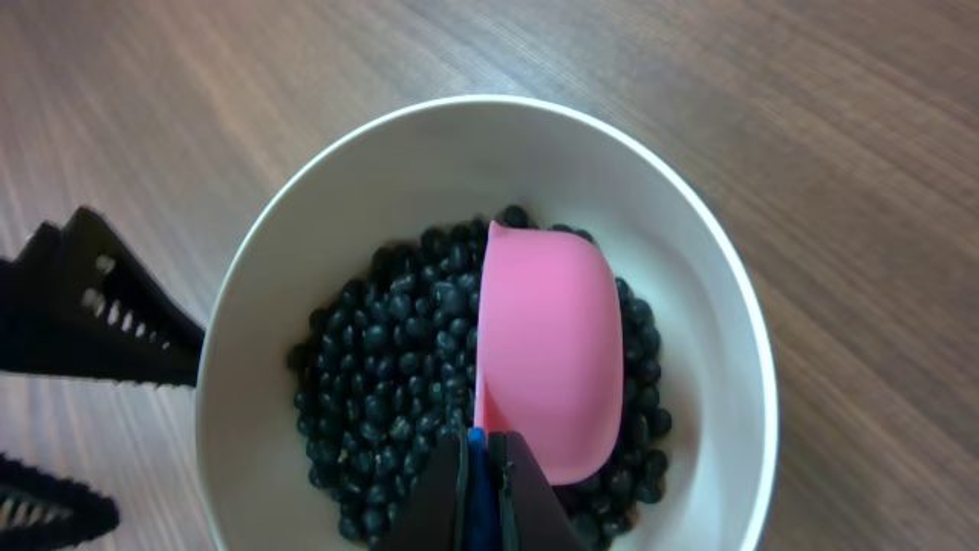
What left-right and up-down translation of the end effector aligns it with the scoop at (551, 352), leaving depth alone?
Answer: You'd go 1.7 centimetres right and 0.1 centimetres up.
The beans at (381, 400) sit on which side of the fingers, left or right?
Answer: From what I can see, left.
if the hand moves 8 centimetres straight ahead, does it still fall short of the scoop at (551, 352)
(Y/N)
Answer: N
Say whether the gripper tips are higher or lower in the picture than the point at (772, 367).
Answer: In the picture, the gripper tips appear lower than the point at (772, 367).
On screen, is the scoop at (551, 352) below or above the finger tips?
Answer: The scoop at (551, 352) appears above the finger tips in the photo.
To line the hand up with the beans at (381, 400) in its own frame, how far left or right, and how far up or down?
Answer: You'd move 3.7 centimetres left and 4.2 centimetres down.
